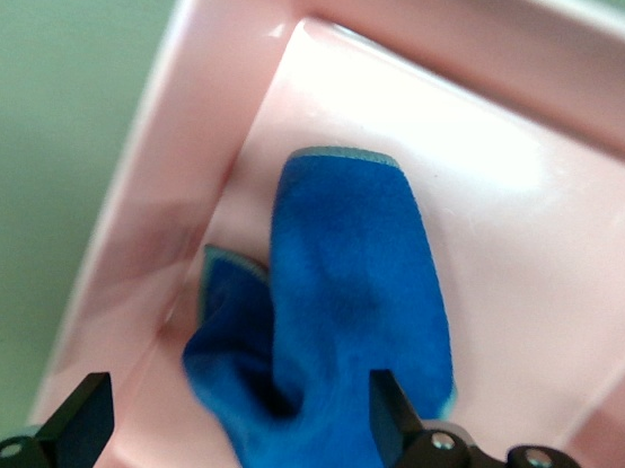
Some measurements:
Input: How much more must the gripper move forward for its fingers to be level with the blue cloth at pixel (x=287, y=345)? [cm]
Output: 2.7 cm
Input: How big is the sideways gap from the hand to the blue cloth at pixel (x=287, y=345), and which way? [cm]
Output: 1.8 cm to the right
